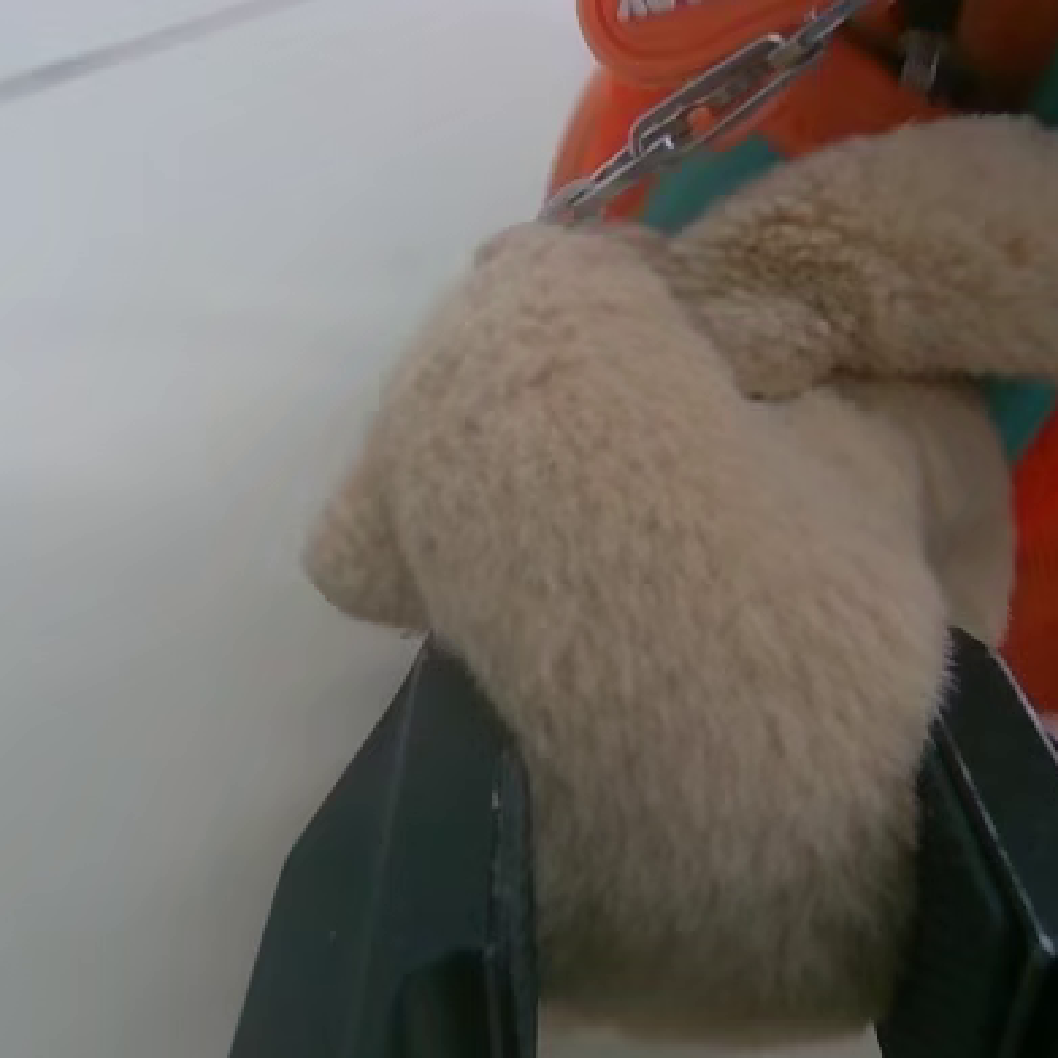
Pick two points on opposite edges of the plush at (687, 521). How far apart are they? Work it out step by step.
Actual span ≈ 4.6 cm
Edge pixels: (386, 391), (945, 633)
Span in the image = √((945 - 386)² + (633 - 391)²) = 609 px
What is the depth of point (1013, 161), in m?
0.089
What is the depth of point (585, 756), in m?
0.067
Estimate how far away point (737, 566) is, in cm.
6.9
